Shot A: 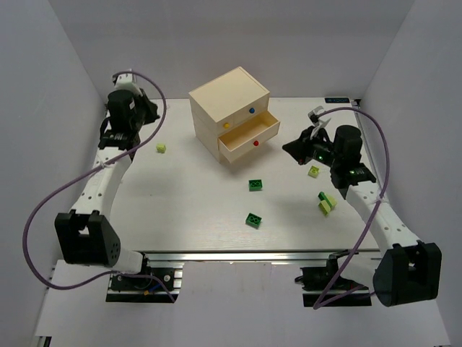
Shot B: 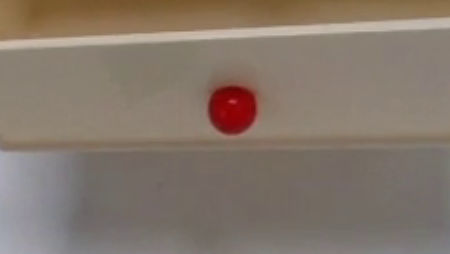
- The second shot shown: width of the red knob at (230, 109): 0.019 meters
